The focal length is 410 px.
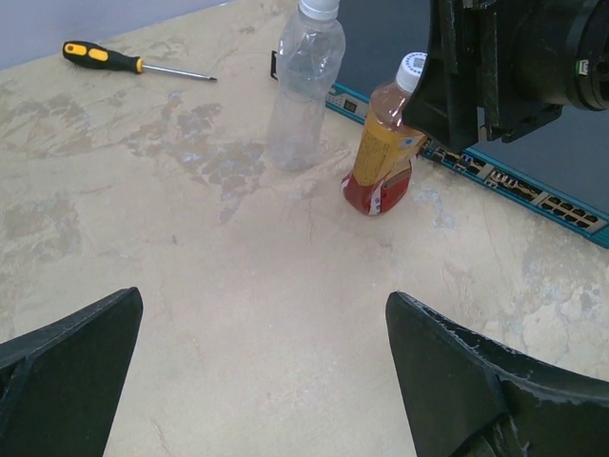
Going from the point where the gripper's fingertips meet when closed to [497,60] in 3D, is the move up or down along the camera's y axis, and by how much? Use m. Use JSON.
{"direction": "up", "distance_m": 0.115}

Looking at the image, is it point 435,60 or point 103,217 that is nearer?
point 435,60

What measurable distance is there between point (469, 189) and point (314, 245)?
8.13 inches

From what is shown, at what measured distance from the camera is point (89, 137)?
478 mm

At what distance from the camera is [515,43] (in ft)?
0.733

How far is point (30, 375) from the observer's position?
0.263 feet

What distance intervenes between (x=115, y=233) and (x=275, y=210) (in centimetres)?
17.4

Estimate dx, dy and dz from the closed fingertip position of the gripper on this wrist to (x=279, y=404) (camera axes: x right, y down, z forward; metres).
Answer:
(-0.008, 0.134, 0.223)

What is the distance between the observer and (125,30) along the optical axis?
56.4 cm

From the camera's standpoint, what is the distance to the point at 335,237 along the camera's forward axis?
455mm

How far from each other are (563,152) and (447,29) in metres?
0.339

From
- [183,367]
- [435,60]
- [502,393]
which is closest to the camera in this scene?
[502,393]

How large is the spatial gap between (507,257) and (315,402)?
0.267 meters

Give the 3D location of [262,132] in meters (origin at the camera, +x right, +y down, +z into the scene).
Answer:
(-0.054, -0.119, 0.511)

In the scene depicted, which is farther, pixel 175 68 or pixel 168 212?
pixel 175 68

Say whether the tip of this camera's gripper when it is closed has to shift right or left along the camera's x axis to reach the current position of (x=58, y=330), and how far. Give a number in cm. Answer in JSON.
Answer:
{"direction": "left", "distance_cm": 4.6}

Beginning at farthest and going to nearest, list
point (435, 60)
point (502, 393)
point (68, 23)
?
1. point (68, 23)
2. point (435, 60)
3. point (502, 393)

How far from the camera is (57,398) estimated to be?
0.297ft

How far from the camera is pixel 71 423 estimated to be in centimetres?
9.7

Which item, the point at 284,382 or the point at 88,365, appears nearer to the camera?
the point at 88,365

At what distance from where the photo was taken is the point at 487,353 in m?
0.091

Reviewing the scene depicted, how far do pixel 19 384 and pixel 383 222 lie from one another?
16.58 inches

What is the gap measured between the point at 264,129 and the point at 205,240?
167 millimetres

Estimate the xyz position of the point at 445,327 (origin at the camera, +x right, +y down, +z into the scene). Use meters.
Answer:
(0.036, 0.025, 0.106)

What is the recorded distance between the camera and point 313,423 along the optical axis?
36.7 centimetres

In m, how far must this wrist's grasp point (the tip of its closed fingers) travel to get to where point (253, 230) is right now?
0.303

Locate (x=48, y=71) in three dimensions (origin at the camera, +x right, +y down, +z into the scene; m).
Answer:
(-0.337, -0.205, 0.517)
